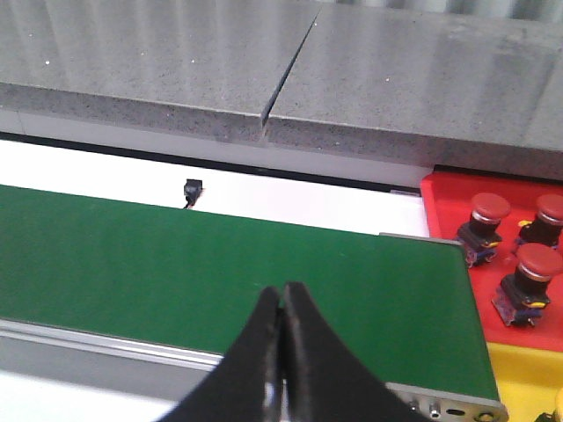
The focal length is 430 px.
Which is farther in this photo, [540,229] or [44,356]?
[540,229]

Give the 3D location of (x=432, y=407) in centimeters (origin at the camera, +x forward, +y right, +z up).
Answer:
(28.8, 10.1, -13.6)

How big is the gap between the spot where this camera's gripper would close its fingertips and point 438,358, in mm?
234

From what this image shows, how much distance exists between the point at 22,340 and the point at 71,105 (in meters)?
0.359

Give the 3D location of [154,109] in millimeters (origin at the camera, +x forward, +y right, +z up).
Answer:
(561, -160, 118)

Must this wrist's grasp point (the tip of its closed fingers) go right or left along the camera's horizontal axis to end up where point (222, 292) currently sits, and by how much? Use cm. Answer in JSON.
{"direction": "left", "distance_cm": 4.8}

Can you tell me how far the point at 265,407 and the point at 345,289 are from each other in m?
0.299

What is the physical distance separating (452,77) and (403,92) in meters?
0.110

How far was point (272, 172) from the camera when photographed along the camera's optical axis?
60.6cm

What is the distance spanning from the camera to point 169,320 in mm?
323

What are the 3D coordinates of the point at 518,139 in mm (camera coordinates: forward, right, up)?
(516, 283, 73)

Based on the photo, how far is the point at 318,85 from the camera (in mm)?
619

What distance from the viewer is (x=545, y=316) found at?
42.2cm

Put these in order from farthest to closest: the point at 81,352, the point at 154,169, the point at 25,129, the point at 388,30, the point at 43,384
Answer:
the point at 388,30 > the point at 25,129 > the point at 154,169 > the point at 43,384 > the point at 81,352

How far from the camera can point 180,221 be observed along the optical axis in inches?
16.15

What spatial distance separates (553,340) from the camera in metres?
0.372

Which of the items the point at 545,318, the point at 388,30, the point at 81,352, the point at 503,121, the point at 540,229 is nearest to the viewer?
the point at 81,352

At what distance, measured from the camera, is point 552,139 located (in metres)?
0.519

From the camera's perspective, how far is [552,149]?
0.502 meters

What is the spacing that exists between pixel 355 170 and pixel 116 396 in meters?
0.384

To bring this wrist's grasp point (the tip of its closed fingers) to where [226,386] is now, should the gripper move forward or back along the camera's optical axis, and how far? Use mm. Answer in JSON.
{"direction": "back", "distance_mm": 47}

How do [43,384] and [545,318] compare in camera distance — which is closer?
[43,384]

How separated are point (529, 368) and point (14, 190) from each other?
1.649 ft

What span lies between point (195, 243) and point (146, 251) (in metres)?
0.042

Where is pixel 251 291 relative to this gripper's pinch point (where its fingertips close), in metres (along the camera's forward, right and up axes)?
(0.231, -0.025, -0.041)

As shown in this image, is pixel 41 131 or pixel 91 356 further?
pixel 41 131

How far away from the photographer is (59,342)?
0.320 m
